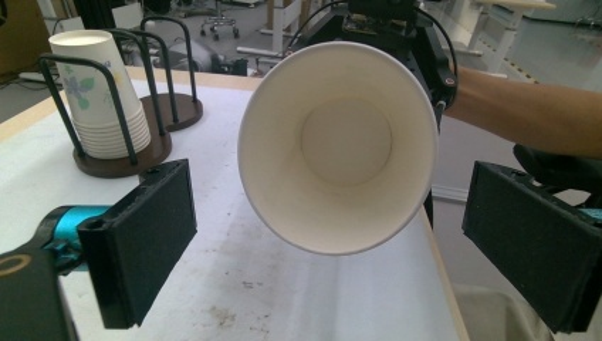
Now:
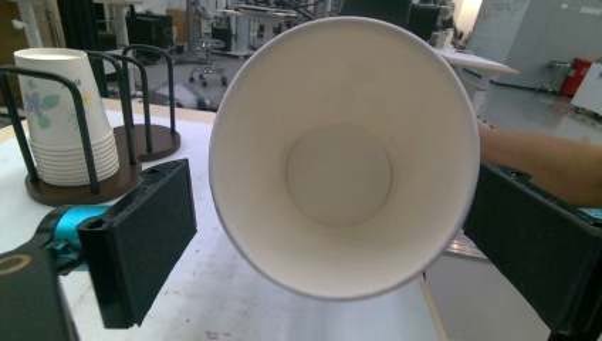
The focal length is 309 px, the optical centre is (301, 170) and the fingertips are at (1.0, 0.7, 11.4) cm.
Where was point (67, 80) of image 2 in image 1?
[99, 64]
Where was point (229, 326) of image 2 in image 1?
[261, 277]
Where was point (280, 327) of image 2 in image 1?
[304, 277]
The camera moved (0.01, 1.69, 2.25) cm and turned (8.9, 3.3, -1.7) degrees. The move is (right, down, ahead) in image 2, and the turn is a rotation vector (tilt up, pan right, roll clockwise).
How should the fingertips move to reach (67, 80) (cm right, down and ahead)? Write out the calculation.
Match in image 1: (99, 64)
Lens distortion: small
Corrected for the turn = (99, 64) rotated by (-8.9, -3.3, 1.7) degrees = (84, 106)
Disparity in y = 106 - 80 = 26 px
Pixels from centre = 106 - 170 = -64 px
Depth = (focal length · move down - pixels from centre · move ahead) / disparity = (309 · 1.69 - (-64) · 2.25) / 26 = (522.21 - (-144)) / 26 = 666.21 / 26 = 25.6 cm
Right of the camera ≈ -19.6 cm
Down from the camera ≈ -7.5 cm
Offset = (right, down, depth) - fingertips = (-19.6, -7.5, 25.6) - (1.0, 0.7, 11.4) = (-20.6, -8.2, 14.2) cm
Between the fingers? no
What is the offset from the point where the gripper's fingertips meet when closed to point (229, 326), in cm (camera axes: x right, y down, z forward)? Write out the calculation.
Match in image 1: (261, 277)
Lens distortion: small
Corrected for the turn = (261, 277) rotated by (-8.9, -3.3, 1.7) degrees = (235, 334)
Disparity in y = 334 - 326 = 8 px, too small to triangulate
Depth ≈ 21.4 cm
Right of the camera = (x - centre x) · depth / focal length = (229 - 301) · 21.4 / 309 = -5.0 cm
Down from the camera = (y - centre y) · depth / focal length = (326 - 170) · 21.4 / 309 = 10.8 cm
Offset = (right, down, depth) - fingertips = (-5.0, 10.8, 21.4) - (1.0, 0.7, 11.4) = (-6.0, 10.1, 10.0) cm
Between the fingers? no
